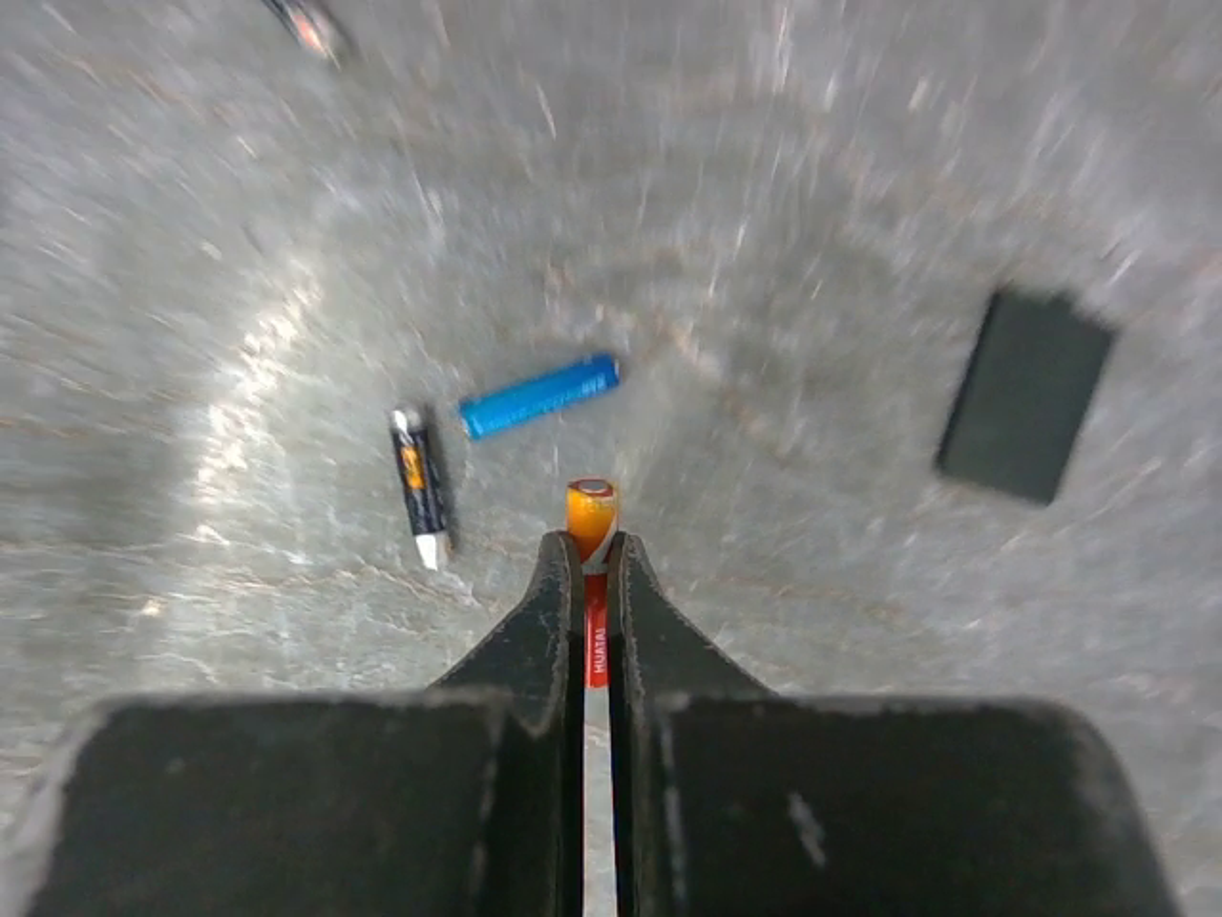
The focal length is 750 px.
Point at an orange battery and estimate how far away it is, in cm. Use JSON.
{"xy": [592, 505], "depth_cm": 13.6}
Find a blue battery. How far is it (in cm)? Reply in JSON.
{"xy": [493, 411], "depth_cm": 19.3}
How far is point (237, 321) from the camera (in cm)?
19.2
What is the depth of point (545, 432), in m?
0.204
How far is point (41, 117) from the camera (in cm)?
18.1
